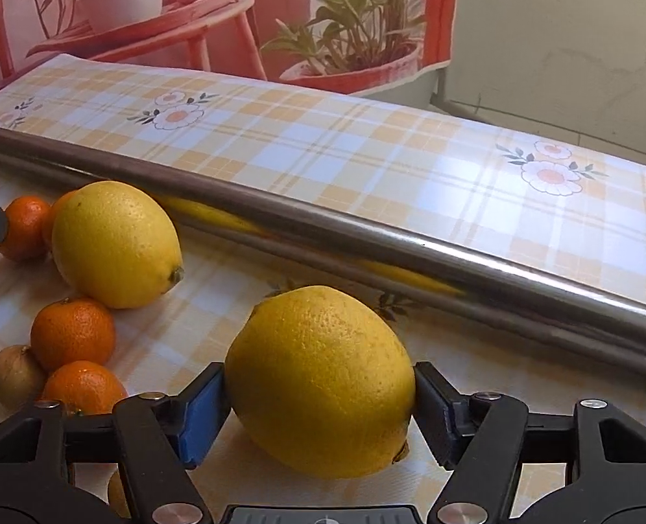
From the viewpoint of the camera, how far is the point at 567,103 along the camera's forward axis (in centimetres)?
110.3

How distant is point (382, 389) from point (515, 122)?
48.70 inches

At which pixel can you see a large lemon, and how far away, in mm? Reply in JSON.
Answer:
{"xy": [321, 372], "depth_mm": 113}

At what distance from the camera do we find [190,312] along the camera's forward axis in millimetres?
213

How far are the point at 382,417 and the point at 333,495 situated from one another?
0.06m

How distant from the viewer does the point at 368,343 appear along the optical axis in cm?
11.9

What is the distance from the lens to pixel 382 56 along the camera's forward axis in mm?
934

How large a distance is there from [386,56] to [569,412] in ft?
3.00

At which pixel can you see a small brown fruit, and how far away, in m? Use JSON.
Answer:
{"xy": [16, 378], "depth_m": 0.163}

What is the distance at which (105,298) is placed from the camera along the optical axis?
0.19 meters

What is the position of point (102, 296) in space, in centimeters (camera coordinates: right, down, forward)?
(-9.3, 1.5, 19.0)

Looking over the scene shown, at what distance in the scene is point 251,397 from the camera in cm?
11.8

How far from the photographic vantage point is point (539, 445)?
0.08 metres

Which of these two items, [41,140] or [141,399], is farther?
[41,140]

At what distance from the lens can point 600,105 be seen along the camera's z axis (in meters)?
1.06

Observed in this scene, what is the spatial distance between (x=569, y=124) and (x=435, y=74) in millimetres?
397

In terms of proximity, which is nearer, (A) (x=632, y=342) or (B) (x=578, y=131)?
(A) (x=632, y=342)

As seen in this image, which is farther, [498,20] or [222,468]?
[498,20]

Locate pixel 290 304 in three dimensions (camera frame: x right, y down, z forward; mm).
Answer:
(-8, 11, 125)
